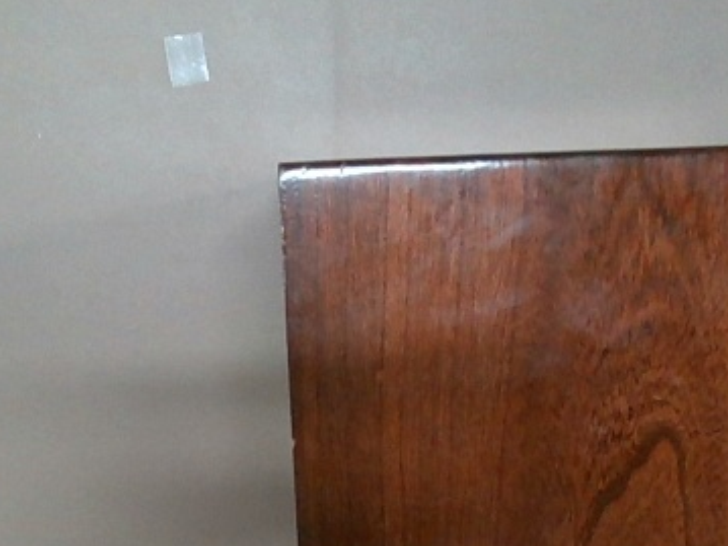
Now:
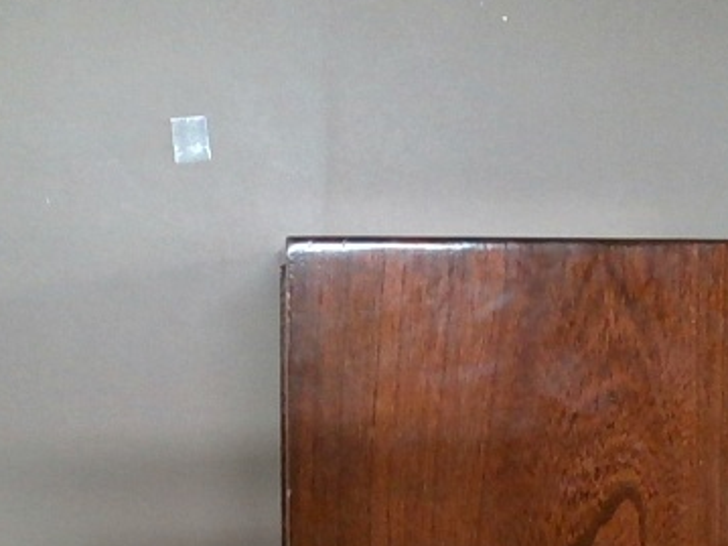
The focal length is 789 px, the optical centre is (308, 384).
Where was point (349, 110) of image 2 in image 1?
[357, 18]
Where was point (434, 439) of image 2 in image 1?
[449, 381]
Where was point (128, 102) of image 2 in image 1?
[117, 22]
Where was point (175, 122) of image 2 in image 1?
[169, 42]
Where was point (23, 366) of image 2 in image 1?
[26, 312]
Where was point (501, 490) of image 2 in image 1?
[524, 434]
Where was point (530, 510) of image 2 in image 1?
[556, 455]
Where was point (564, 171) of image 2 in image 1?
[598, 75]
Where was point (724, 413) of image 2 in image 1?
out of view
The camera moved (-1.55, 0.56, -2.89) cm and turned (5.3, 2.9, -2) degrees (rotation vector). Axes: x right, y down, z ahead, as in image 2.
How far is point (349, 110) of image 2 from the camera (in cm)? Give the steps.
Same point in image 1: (357, 18)
Lens distortion: small
With the camera's turn undone = (357, 18) rotated by (-5.3, -2.9, 2) degrees = (327, 105)
Parallax in x = 327 - 349 = -22 px
Pixels from centre = 327 - 308 = 19 px
Depth = (focal length * move right - pixels from centre * move ahead) / parallax = (789 * (-1.55) - 19 * (-2.89)) / (-22) = (-1222.95 - (-54.91)) / (-22) = -1168.04 / (-22) = 53.1 cm
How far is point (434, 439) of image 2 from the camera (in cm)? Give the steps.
Same point in image 1: (449, 381)
Lens distortion: small
With the camera's turn undone = (449, 381) rotated by (-5.3, -2.9, 2) degrees = (407, 458)
Parallax in x = 407 - 434 = -27 px
Pixels from centre = 407 - 308 = 99 px
Depth = (focal length * move right - pixels from centre * move ahead) / parallax = (789 * (-1.55) - 99 * (-2.89)) / (-27) = (-1222.95 - (-286.11)) / (-27) = -936.84 / (-27) = 34.7 cm
